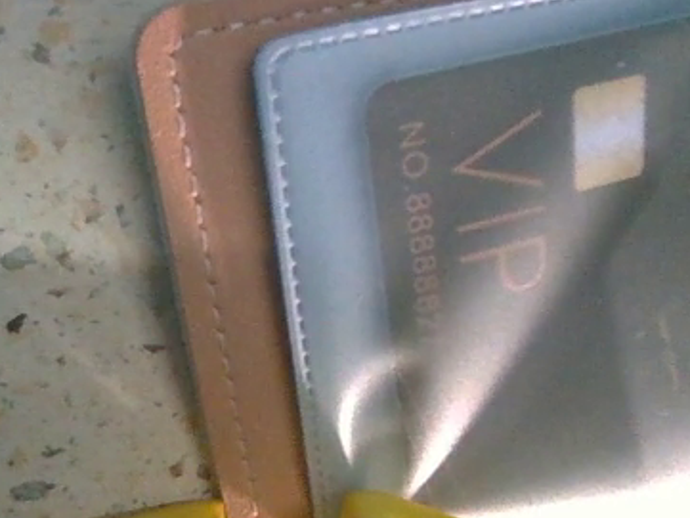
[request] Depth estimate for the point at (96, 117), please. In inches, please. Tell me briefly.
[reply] I'd estimate 2.8 in.
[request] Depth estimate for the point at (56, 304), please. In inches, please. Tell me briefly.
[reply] I'd estimate 3.0 in.
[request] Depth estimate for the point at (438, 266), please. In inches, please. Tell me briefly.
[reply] I'd estimate 3.2 in.
